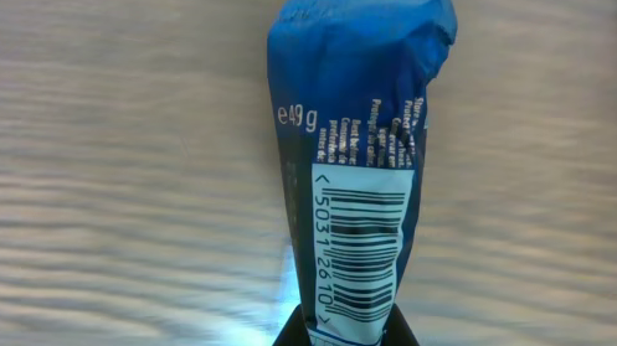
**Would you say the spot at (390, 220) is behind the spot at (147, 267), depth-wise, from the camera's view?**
Nope

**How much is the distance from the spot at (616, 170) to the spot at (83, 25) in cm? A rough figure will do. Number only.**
31

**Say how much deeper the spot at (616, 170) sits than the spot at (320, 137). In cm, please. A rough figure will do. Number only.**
15

